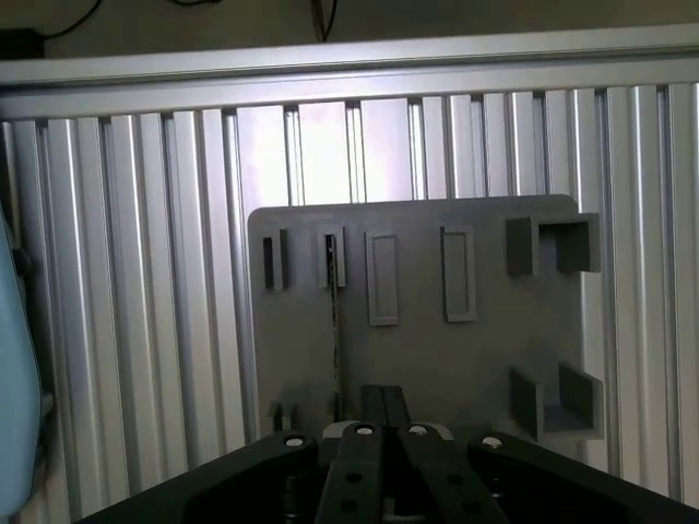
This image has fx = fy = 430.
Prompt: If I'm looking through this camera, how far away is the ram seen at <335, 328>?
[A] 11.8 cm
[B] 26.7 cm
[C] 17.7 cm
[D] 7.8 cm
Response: [B]

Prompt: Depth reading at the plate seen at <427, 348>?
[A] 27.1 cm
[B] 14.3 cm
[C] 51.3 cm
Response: [A]

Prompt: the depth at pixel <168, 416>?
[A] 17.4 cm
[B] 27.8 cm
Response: [B]

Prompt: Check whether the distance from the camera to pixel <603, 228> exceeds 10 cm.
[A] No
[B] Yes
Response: [B]

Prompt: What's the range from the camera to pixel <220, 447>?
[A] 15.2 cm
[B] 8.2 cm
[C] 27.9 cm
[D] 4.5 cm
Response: [C]

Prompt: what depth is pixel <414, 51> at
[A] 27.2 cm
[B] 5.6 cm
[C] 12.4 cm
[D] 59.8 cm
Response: [A]

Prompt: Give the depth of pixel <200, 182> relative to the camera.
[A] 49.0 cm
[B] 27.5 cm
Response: [B]

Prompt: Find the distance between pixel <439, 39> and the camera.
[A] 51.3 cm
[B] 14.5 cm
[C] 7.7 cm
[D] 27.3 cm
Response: [D]

